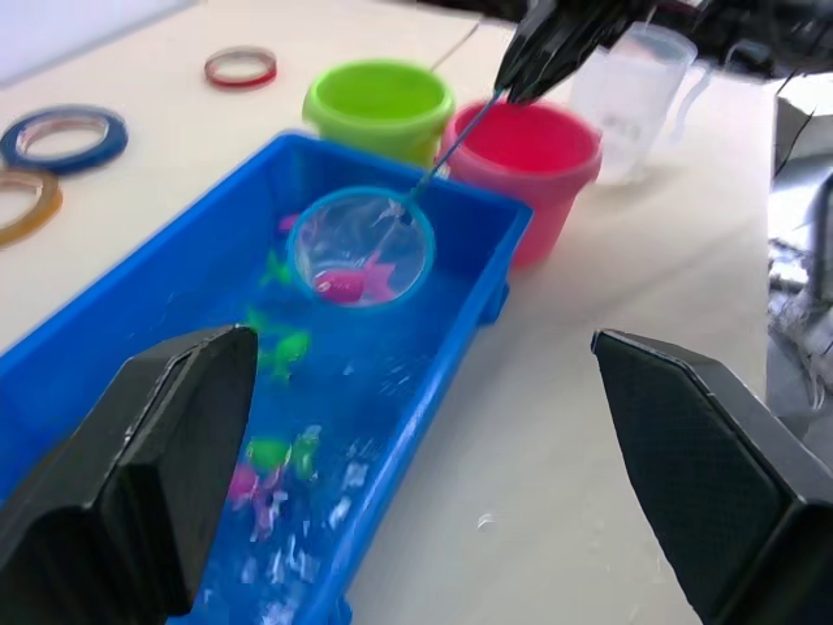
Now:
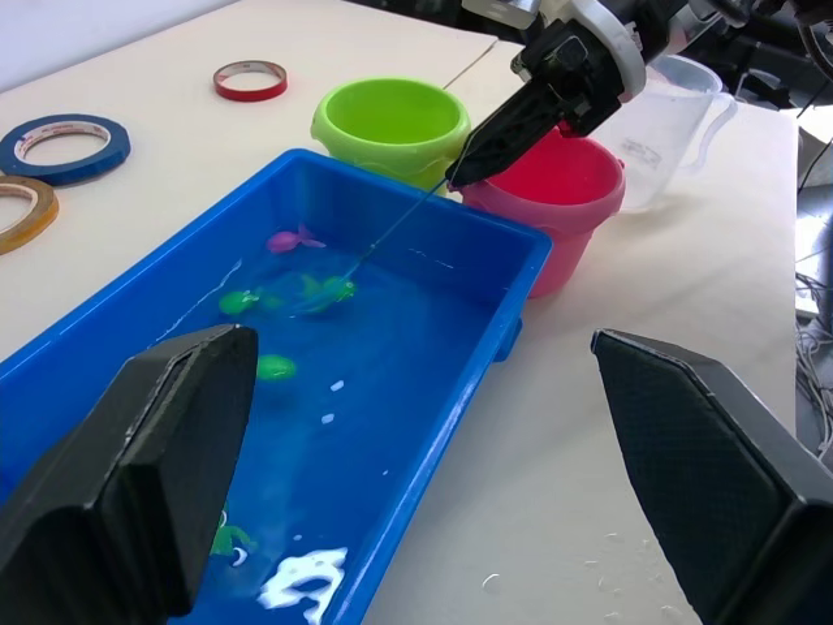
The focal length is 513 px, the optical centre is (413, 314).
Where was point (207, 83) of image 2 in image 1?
[199, 73]
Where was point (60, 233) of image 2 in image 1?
[65, 223]
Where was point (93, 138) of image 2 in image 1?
[91, 130]
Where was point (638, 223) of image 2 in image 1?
[619, 193]
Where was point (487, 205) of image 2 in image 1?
[468, 176]
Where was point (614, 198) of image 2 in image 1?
[593, 165]
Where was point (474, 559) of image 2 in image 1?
[466, 503]
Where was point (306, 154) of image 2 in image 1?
[297, 139]
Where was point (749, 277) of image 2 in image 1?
[726, 242]
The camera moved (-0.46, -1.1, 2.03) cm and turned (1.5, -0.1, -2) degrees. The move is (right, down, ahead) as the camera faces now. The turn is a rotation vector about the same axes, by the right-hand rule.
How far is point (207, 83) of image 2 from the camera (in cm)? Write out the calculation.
Same point in image 1: (199, 73)
Lens distortion: small
Without the rotation = (199, 73) rotated by (-1.5, 0.1, 2) degrees = (211, 82)
Shift in x = 211 - 207 = 4 px, too small to triangulate
Depth by eye ≈ 61.8 cm
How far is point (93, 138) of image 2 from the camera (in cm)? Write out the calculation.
Same point in image 1: (91, 130)
Lens distortion: small
Without the rotation = (91, 130) rotated by (-1.5, 0.1, 2) degrees = (102, 134)
Shift in x = 102 - 93 = 9 px, too small to triangulate
Depth by eye ≈ 50.9 cm
